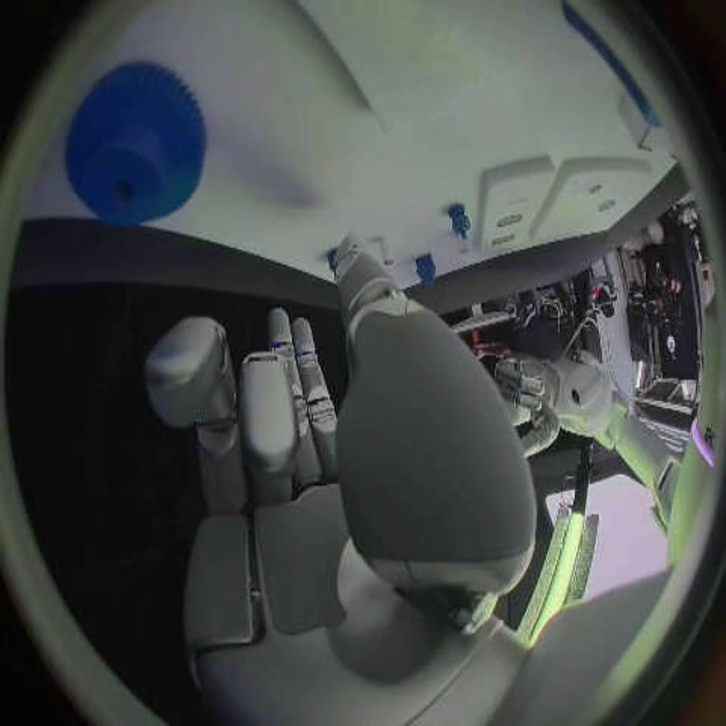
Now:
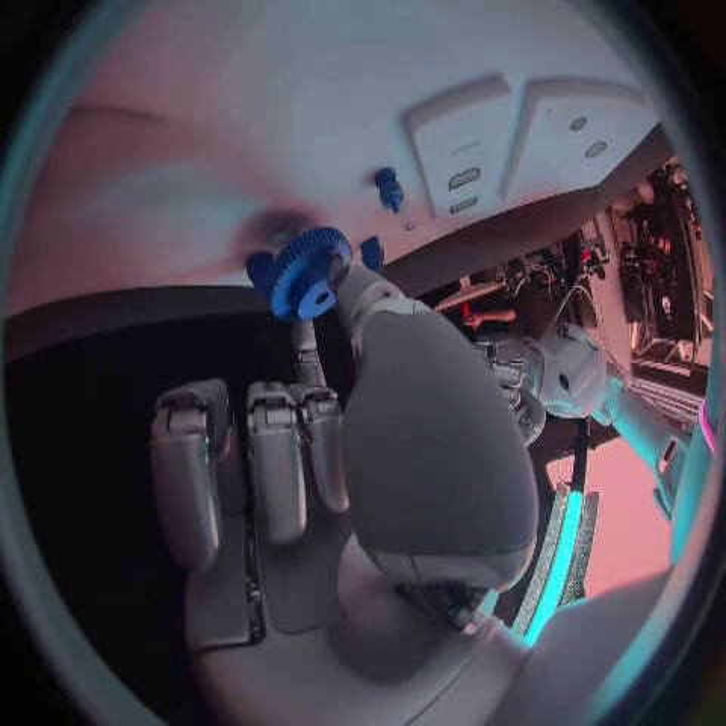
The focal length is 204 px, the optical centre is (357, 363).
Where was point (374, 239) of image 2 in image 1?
[429, 256]
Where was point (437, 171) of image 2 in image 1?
[494, 213]
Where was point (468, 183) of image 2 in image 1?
[511, 224]
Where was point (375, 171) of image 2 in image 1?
[449, 206]
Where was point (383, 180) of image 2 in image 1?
[456, 214]
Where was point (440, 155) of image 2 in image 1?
[500, 203]
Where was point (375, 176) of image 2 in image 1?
[449, 209]
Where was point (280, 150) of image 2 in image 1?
[403, 173]
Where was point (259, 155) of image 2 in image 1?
[389, 170]
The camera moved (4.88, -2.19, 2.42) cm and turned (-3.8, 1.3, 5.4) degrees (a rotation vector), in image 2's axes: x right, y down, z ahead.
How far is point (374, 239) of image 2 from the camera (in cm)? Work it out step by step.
Same point in image 1: (429, 256)
Lens distortion: too large to triangulate
Depth: about 17.2 cm
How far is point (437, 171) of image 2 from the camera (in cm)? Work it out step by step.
Same point in image 1: (494, 213)
Lens distortion: too large to triangulate
Depth: about 9.4 cm
